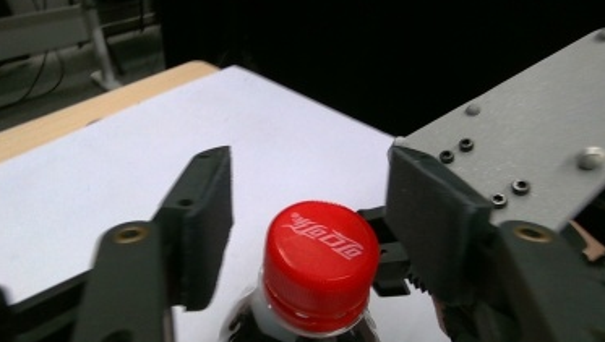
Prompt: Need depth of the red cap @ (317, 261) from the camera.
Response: Estimated at 3.9 in.

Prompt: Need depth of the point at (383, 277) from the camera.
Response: Estimated at 6.6 in.

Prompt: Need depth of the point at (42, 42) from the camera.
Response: Estimated at 56.4 in.

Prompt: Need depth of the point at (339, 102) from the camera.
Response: Estimated at 43.4 in.

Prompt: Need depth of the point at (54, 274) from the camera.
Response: Estimated at 11.6 in.

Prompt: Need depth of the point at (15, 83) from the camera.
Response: Estimated at 64.6 in.

